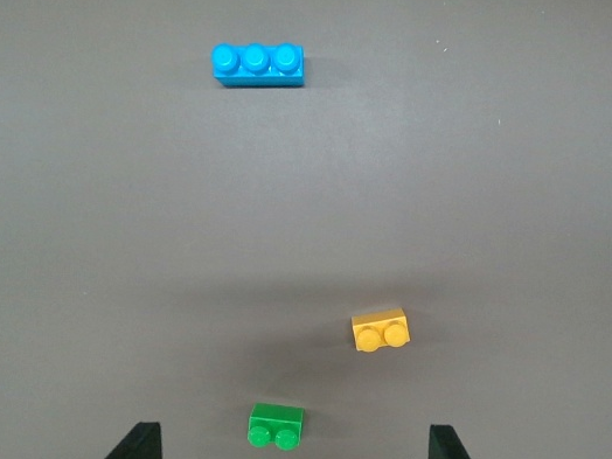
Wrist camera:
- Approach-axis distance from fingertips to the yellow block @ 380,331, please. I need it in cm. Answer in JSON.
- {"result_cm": 34.2}
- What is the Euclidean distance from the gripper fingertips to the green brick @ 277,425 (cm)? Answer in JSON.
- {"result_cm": 39.8}
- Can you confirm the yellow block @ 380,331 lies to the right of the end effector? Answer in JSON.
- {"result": true}
